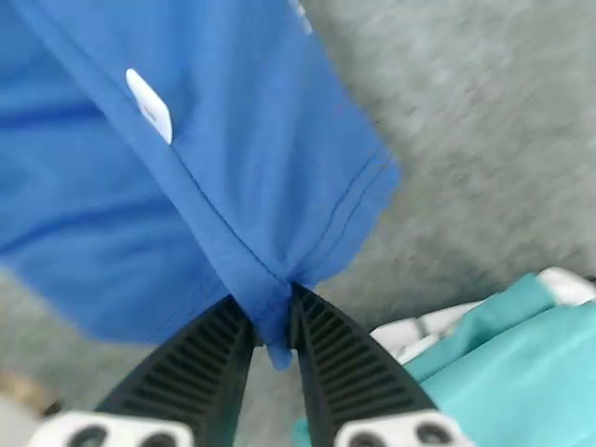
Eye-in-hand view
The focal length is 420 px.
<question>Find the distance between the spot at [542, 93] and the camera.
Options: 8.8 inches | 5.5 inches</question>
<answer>8.8 inches</answer>
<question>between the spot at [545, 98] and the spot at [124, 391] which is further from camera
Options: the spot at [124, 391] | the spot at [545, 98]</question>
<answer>the spot at [545, 98]</answer>
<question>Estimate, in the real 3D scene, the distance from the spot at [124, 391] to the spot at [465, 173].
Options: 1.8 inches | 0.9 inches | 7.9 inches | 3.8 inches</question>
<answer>7.9 inches</answer>
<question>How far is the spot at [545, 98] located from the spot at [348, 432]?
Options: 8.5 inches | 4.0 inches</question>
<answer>8.5 inches</answer>
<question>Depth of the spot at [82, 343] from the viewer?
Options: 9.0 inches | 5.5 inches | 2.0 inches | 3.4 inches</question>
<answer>9.0 inches</answer>
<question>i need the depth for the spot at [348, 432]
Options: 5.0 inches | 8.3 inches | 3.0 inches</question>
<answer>3.0 inches</answer>
